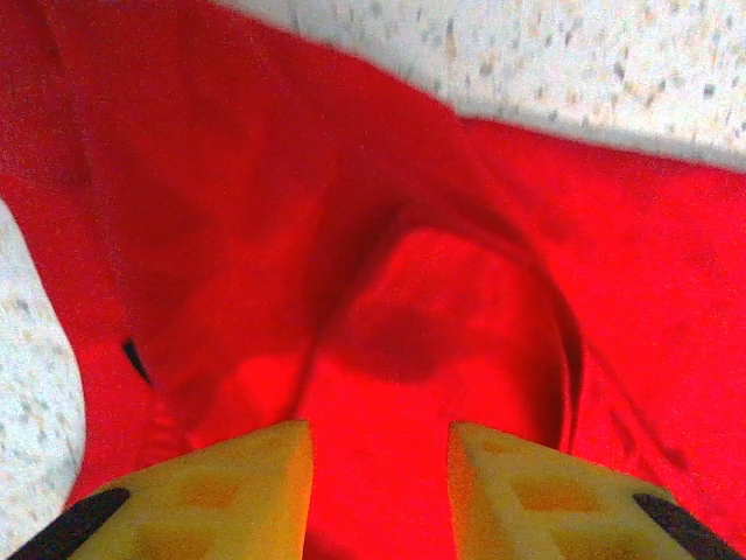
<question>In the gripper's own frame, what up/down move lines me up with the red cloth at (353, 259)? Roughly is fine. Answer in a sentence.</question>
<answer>For the arm to point straight at the red cloth at (353, 259), its up/down shift in the gripper's frame is 1 inch up.</answer>
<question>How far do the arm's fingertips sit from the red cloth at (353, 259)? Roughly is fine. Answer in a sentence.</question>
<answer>Distance from the claw tips to the red cloth at (353, 259) is estimated at 2 inches.</answer>
